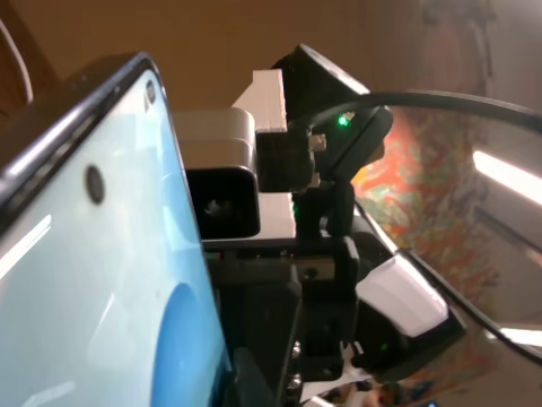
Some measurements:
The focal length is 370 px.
The range from the camera to the point at (223, 31) is 69.6 cm.
The distance between the camera and the point at (18, 65) comes out to 45.9 cm.
When the point at (20, 19) and the point at (398, 286) are compared by camera distance, the farther is the point at (20, 19).
